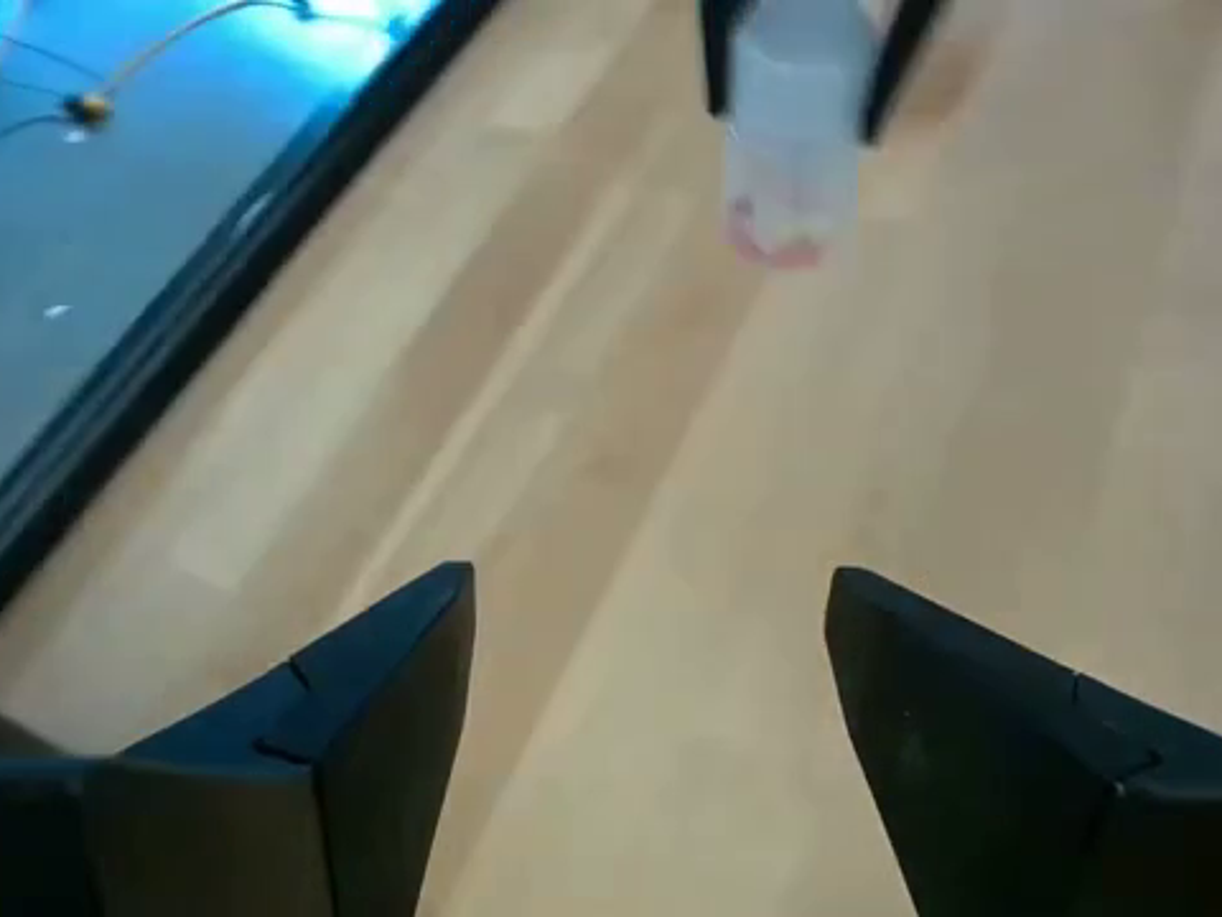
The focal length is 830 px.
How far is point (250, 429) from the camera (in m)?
0.380
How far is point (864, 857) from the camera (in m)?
0.239
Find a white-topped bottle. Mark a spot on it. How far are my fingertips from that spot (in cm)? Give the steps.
Where the fingertips would meet: pixel (656, 611), depth ≈ 11.0 cm
White-topped bottle: pixel (803, 39), depth ≈ 18.5 cm
Forward = object depth - fingertip depth = 18.5 - 11.0 = 7.5 cm
Right of the fingertips ≈ 4.0 cm
Down from the fingertips ≈ -11.6 cm
Total distance = √(forward² + right² + down²) = √(7.5² + 4.0² + (-11.6)²) = 14.4 cm
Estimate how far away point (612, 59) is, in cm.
46.0
